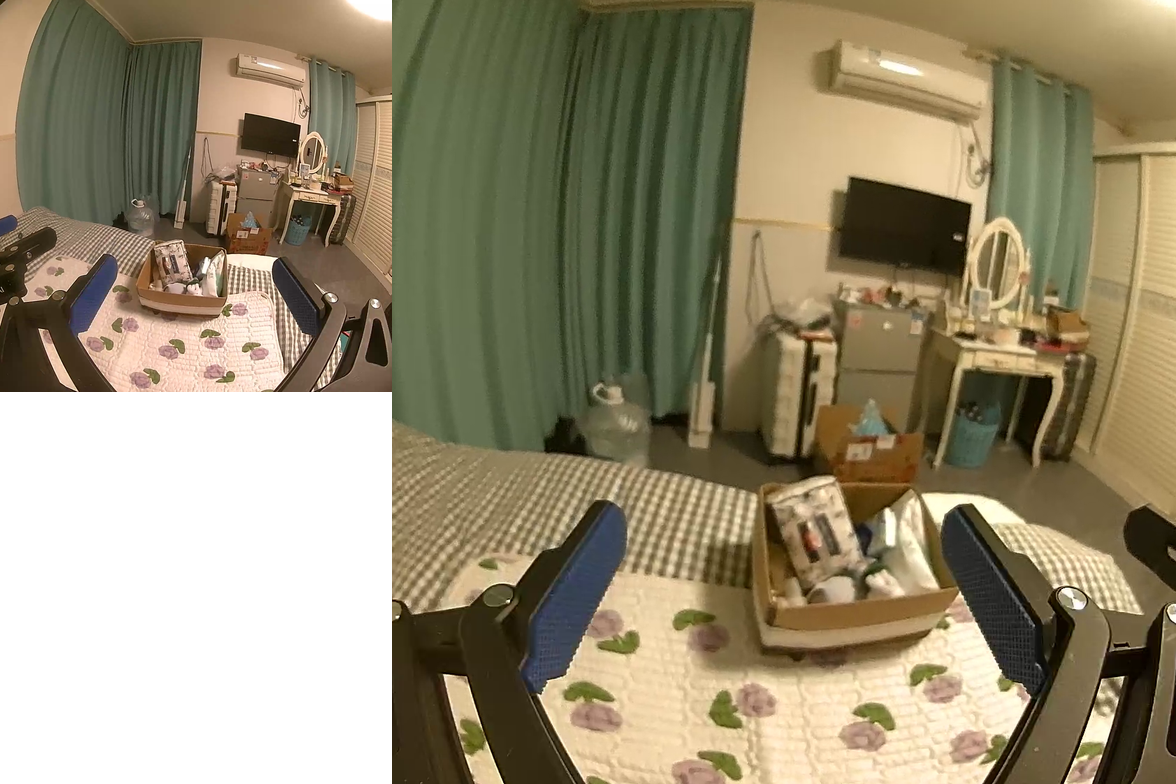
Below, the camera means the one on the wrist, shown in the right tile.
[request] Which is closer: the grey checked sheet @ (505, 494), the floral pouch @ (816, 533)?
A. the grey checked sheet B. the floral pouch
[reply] B
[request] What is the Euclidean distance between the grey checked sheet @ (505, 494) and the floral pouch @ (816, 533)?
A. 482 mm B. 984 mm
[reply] A
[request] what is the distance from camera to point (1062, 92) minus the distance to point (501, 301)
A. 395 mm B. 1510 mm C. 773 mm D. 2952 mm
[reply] A
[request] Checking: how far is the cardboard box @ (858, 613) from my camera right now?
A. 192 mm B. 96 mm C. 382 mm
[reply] C
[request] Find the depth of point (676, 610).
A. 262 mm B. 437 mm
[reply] B
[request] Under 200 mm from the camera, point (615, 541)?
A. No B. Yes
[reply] B
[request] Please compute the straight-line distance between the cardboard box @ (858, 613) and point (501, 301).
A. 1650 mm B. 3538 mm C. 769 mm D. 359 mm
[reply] A
